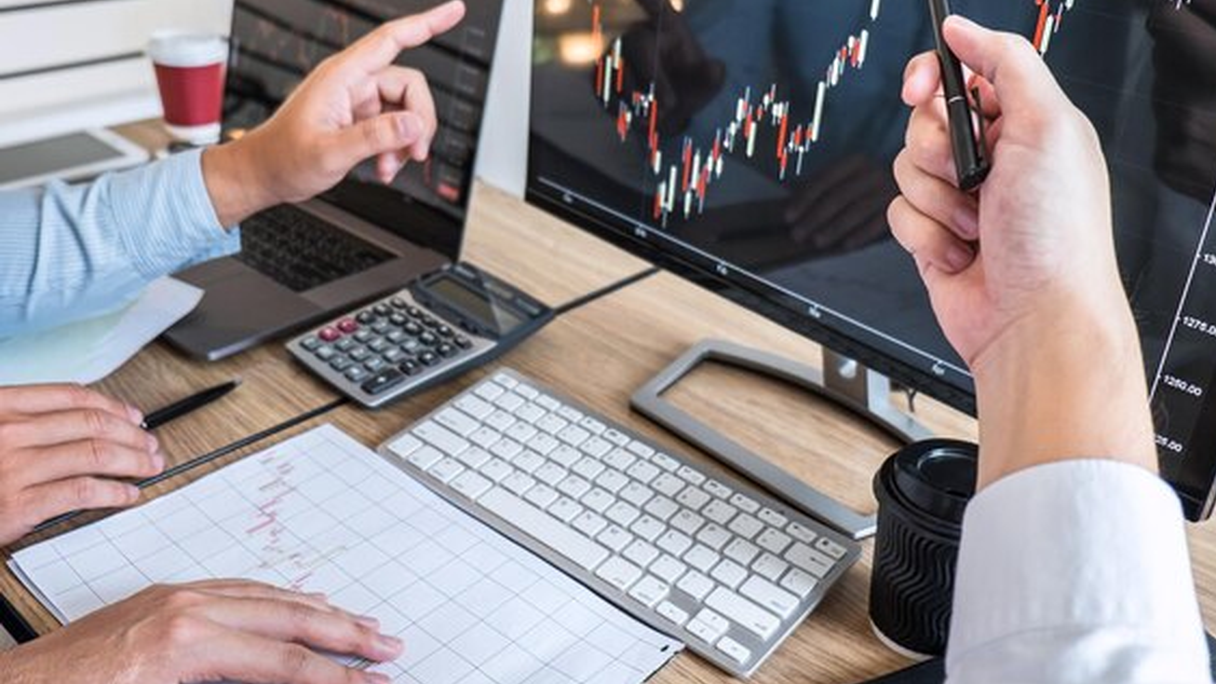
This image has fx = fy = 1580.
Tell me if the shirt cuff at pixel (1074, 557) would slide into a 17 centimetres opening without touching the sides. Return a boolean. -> True
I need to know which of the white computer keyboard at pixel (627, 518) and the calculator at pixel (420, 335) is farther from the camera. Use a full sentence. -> Of the white computer keyboard at pixel (627, 518) and the calculator at pixel (420, 335), the more remote from the camera is the calculator.
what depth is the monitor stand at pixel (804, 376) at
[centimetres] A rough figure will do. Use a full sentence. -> The range from the camera to the monitor stand at pixel (804, 376) is 101 centimetres.
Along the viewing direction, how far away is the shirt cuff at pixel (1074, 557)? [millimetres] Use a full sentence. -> Measured from the camera, the shirt cuff at pixel (1074, 557) is 637 millimetres away.
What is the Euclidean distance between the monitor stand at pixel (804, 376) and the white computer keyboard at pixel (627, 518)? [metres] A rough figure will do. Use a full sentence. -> The vector from the monitor stand at pixel (804, 376) to the white computer keyboard at pixel (627, 518) has a length of 0.19 metres.
